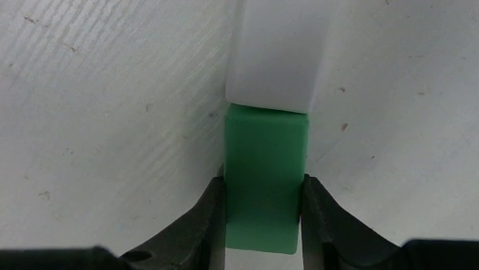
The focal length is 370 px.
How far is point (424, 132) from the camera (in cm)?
15.1
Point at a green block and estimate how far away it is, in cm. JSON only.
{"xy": [264, 153], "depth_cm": 13.4}
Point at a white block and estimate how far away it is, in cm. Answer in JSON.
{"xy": [287, 12], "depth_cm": 12.4}
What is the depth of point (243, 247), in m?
0.15
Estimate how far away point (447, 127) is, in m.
0.15
